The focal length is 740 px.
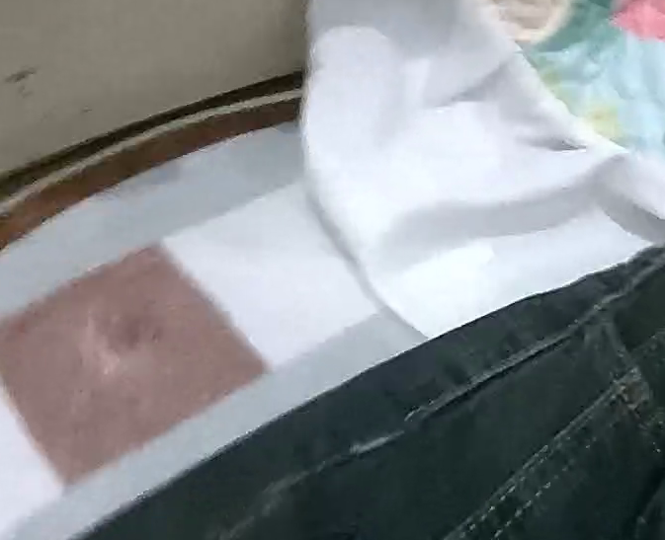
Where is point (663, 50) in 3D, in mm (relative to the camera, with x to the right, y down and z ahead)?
(140, -102, 296)

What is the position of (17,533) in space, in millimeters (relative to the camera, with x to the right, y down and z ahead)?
(-81, 61, 164)

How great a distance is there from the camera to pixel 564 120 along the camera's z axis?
0.940 ft

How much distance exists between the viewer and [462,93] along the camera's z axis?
0.285 metres

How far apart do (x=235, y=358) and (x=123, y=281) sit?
0.048 metres

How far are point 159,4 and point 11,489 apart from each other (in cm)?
16.9

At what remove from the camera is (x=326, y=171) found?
247 millimetres

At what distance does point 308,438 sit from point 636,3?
24.4cm

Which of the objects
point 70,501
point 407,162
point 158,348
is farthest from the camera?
point 407,162

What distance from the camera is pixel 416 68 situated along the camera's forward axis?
11.10 inches

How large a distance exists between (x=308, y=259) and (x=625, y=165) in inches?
5.21

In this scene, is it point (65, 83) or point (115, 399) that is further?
point (65, 83)

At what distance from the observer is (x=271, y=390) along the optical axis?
0.203 meters

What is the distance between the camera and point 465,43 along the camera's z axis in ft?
0.930

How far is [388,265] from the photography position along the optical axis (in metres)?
0.237

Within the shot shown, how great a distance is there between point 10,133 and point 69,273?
6.2 centimetres

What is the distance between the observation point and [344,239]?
0.799 feet

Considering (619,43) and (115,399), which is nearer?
(115,399)

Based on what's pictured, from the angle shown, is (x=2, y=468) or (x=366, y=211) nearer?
(x=2, y=468)

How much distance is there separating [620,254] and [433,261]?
0.071 m

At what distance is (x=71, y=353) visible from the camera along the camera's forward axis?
0.678 ft

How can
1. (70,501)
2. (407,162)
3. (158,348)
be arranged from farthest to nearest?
(407,162), (158,348), (70,501)

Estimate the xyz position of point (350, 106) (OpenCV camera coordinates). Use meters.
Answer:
(0.005, -0.059, 0.263)
